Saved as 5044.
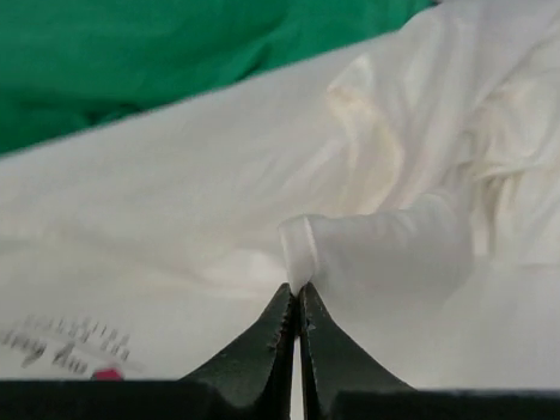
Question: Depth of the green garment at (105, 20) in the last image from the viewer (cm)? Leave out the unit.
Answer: 32.8

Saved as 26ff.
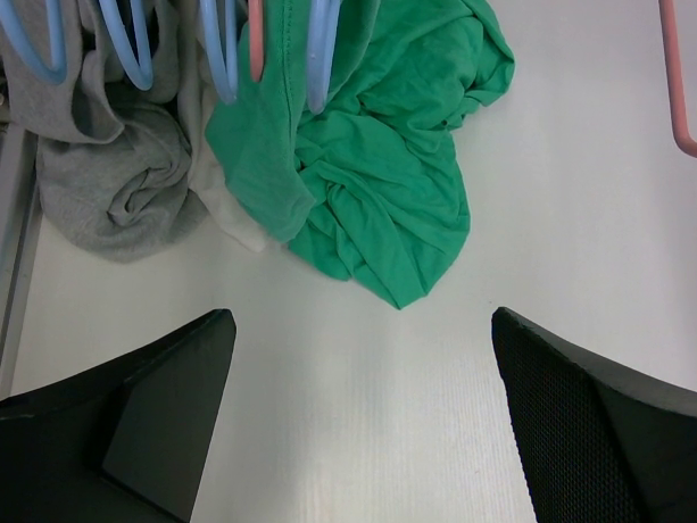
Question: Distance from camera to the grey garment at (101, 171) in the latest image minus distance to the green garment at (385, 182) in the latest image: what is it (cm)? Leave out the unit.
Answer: -5.9

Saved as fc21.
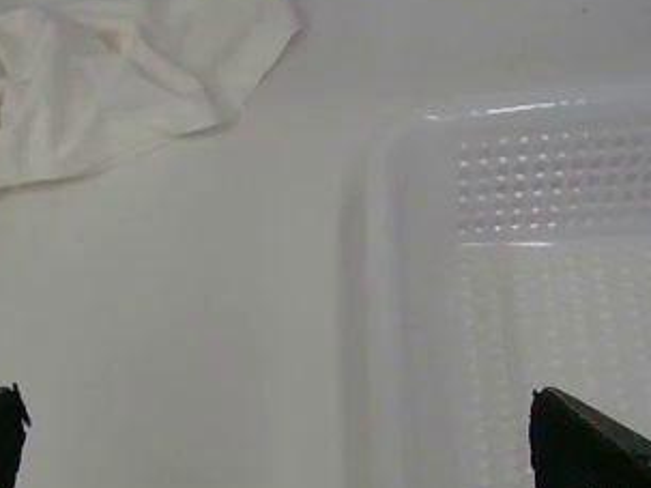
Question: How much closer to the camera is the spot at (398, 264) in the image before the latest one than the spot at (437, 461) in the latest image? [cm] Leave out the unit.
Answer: 8.7

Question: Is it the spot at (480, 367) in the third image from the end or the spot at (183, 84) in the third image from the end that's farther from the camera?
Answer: spot at (183, 84) in the third image from the end

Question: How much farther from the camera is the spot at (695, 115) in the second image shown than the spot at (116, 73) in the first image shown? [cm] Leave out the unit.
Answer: 13.5

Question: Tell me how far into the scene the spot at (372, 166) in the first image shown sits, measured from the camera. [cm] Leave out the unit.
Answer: 33.0

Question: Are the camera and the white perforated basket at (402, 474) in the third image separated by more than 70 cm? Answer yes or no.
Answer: No

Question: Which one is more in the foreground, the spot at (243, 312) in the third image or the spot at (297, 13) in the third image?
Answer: spot at (243, 312) in the third image

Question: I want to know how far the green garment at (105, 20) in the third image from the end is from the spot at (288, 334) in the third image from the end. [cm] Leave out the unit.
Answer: 29.6

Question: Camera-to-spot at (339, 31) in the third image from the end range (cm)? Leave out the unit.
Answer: 39.5

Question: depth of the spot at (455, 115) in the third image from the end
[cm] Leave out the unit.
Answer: 33.5

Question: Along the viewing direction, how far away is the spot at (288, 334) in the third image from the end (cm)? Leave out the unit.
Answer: 10.6

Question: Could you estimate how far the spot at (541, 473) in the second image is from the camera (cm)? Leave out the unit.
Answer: 10.7

